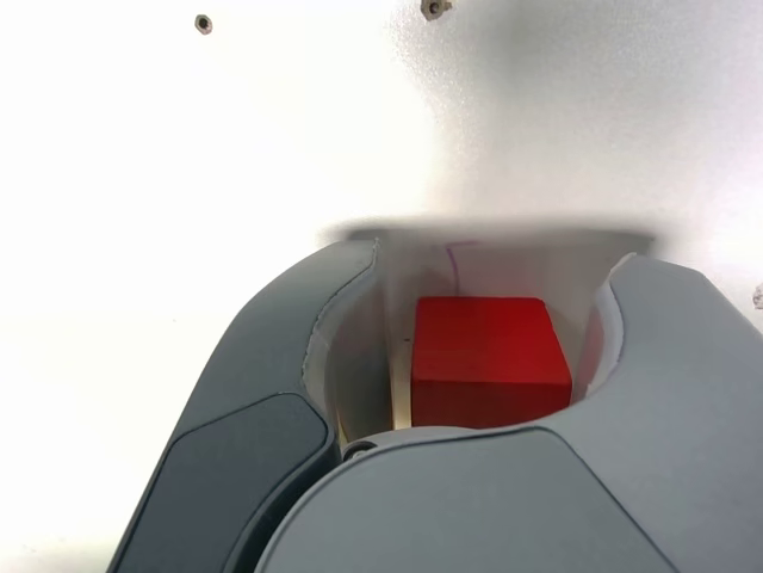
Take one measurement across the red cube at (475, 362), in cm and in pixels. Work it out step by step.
Actual size ≈ 3.8 cm
Opposite edges: (413, 362), (565, 362)
Size in pixels = 565 - 413 = 152 px
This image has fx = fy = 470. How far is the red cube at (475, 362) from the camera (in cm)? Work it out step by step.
Depth = focal length * actual size / size in pixels = 470 * 3.8 / 152 = 11.8 cm
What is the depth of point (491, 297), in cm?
14.8
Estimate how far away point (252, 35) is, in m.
0.12
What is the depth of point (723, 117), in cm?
11.7
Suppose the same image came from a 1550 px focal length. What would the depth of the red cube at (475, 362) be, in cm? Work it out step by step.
Depth = focal length * actual size / size in pixels = 1550 * 3.8 / 152 = 38.8 cm
